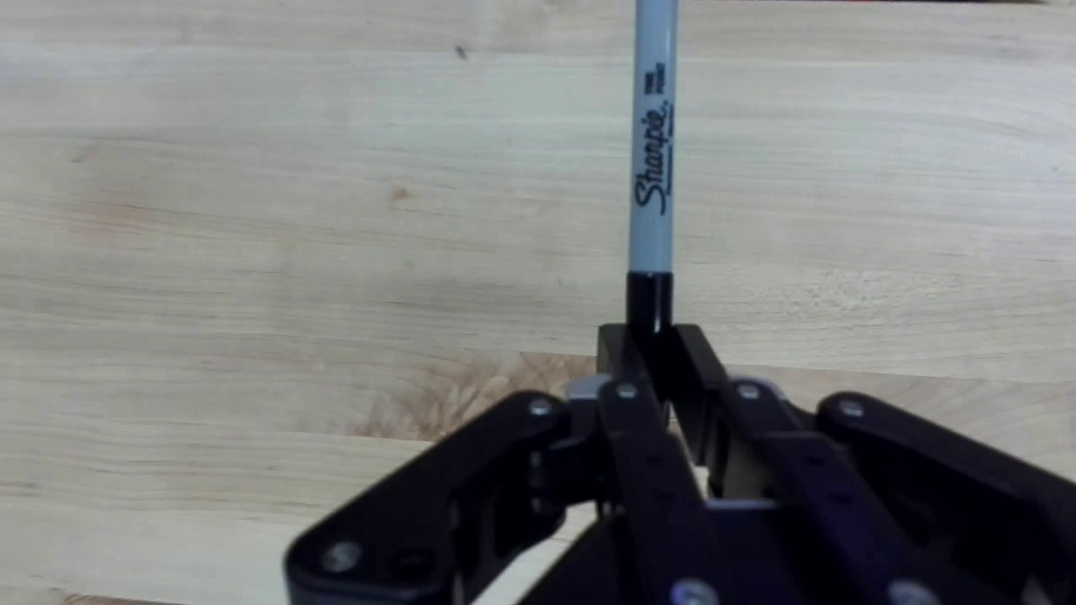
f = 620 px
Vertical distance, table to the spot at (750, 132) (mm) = 0
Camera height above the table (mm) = 265
